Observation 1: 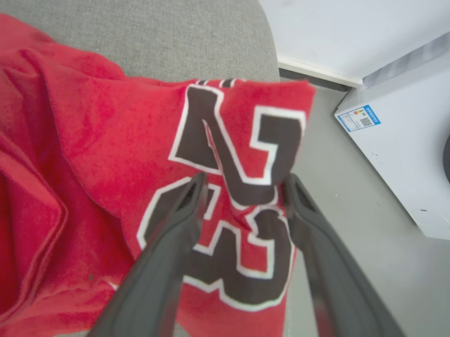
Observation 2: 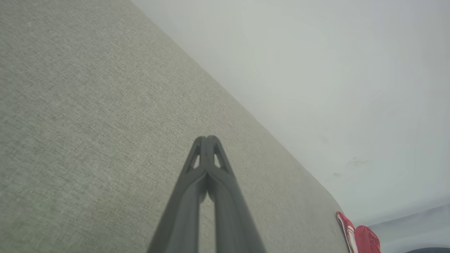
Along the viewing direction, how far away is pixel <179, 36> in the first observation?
It's about 19.7 cm away.

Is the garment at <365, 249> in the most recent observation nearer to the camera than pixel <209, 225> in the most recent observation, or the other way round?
pixel <209, 225> in the most recent observation

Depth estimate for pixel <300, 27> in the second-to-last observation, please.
It's roughly 47.1 cm from the lens.

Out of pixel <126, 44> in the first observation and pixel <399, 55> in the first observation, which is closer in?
Going with pixel <126, 44> in the first observation.

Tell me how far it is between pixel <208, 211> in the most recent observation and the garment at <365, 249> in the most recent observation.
Estimated: 49.3 cm.

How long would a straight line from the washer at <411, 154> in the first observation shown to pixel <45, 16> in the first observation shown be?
Around 79.6 cm, point to point.

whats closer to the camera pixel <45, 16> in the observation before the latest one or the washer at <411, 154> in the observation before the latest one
Pretty sure it's pixel <45, 16> in the observation before the latest one.

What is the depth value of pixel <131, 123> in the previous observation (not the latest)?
It's 14.3 cm away.

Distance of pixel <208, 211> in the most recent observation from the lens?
Roughly 21.8 cm from the viewpoint.

